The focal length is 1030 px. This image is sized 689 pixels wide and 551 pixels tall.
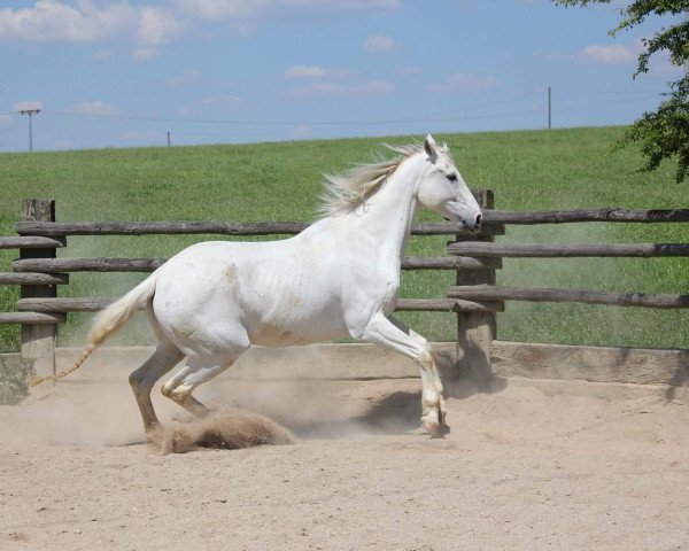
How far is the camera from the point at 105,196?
922 inches

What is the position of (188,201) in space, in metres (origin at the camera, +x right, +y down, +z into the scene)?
(-3.32, -1.58, 22.08)

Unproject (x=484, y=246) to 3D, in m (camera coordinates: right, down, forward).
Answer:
(1.23, -0.26, 9.14)

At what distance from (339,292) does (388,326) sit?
1.49 feet

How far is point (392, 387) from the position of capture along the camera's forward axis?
30.3 feet

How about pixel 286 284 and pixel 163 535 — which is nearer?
pixel 163 535

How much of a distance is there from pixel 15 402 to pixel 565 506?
5.45 m

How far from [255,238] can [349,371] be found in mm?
7566

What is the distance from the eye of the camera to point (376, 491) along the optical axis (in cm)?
589

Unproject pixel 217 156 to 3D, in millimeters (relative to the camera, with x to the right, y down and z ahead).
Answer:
(-3961, -3710, 32281)

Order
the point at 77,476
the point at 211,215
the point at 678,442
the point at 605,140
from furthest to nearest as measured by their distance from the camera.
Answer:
the point at 605,140 > the point at 211,215 > the point at 678,442 > the point at 77,476

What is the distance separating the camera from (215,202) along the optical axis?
21.8 m

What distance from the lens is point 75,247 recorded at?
16.2 m

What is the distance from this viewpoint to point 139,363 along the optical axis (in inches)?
376

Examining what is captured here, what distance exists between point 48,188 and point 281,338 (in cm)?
1900

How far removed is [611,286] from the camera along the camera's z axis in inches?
501

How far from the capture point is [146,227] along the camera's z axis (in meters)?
9.57

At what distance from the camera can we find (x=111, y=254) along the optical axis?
1534cm

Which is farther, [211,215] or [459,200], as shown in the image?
[211,215]

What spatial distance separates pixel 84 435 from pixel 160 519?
3.13 metres

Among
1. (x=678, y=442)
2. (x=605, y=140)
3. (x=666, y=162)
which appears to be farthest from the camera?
(x=605, y=140)

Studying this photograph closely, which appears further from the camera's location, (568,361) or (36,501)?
(568,361)

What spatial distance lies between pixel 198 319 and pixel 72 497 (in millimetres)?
1718
